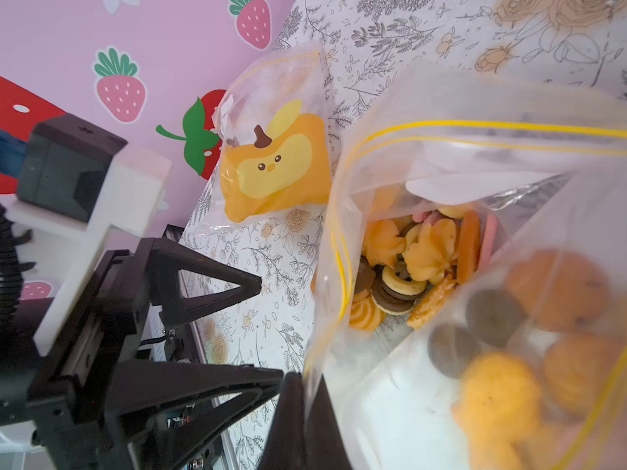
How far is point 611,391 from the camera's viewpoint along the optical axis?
130 mm

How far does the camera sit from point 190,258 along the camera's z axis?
0.169 metres

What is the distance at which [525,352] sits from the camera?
160mm

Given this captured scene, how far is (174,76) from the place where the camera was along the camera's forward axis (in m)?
0.447

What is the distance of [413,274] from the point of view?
0.607 feet

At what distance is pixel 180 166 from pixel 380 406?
50.5 centimetres

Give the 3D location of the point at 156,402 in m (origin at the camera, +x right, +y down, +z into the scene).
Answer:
(-0.063, 0.062, 0.110)

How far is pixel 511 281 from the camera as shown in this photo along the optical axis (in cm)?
16.9

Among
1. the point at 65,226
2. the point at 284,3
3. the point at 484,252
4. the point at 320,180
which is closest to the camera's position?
the point at 65,226

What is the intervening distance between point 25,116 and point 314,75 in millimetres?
413

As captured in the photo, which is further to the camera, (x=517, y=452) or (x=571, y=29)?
(x=571, y=29)

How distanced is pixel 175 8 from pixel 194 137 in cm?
18.3

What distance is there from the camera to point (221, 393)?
0.124m

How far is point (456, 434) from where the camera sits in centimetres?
17.7

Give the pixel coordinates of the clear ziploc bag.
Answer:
(469, 168)

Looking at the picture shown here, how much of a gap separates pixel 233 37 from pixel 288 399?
537mm

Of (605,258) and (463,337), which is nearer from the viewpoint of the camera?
(605,258)

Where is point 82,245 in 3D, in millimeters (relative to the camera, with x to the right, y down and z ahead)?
(-94, 4, 109)
